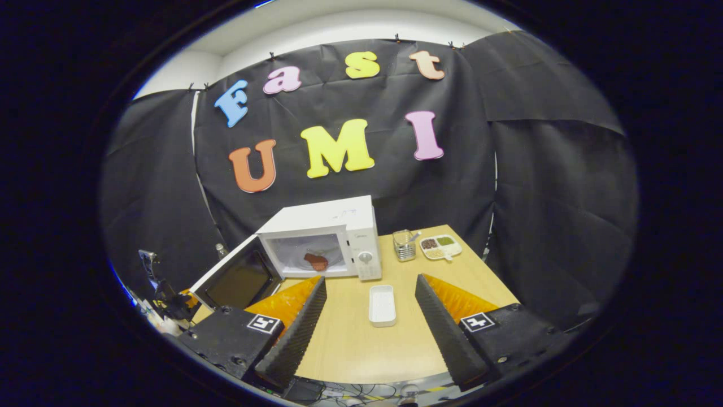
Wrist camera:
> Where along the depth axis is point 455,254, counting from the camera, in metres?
approx. 0.638 metres
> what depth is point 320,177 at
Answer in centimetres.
approx. 94.5 centimetres
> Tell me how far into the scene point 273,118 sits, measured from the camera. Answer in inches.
approx. 31.1 inches
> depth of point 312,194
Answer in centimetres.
approx. 95.9 centimetres
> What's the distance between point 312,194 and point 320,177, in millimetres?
approx. 112 millimetres
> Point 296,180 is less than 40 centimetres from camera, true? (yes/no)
no
